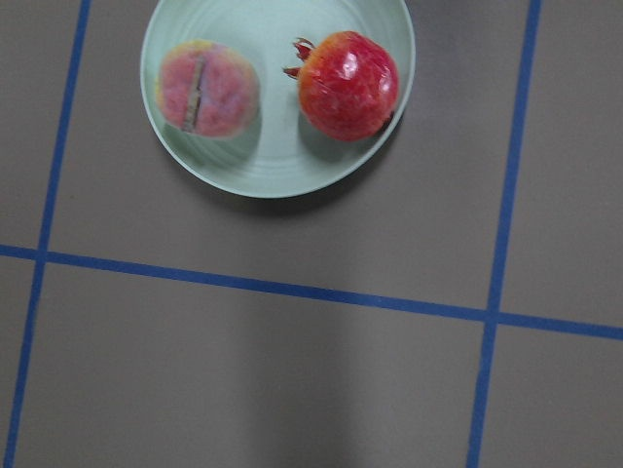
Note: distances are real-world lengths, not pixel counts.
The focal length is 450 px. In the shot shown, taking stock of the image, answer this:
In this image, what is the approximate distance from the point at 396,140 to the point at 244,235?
15.6 cm

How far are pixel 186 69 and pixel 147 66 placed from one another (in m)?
0.072

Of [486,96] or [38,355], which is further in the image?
[38,355]

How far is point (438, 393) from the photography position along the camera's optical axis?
0.375 m

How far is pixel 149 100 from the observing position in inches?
15.03

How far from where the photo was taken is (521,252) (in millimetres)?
372

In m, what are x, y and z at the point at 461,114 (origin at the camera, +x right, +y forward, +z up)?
(0.128, 0.383, 0.100)

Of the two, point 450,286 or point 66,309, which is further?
point 66,309

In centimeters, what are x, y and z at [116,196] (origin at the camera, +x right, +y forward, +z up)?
(-17.9, 41.2, 3.3)

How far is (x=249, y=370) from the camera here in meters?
0.391

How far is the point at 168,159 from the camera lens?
408 mm

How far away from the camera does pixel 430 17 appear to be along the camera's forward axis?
0.389 metres

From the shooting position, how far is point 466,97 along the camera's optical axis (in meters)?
0.383

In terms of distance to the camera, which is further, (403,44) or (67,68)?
(67,68)

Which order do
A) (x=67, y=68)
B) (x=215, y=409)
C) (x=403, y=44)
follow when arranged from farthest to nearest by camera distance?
(x=67, y=68) → (x=215, y=409) → (x=403, y=44)

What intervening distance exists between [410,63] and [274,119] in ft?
0.400

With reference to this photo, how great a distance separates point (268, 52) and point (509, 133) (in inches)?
8.65

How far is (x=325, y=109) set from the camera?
1.107 ft

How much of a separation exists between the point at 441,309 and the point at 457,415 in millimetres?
88

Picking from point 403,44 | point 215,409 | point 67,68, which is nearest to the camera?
point 403,44

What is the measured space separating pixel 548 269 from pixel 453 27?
220 mm

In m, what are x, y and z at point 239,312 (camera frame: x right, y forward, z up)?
(-0.063, 0.395, -0.070)

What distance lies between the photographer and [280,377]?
388mm
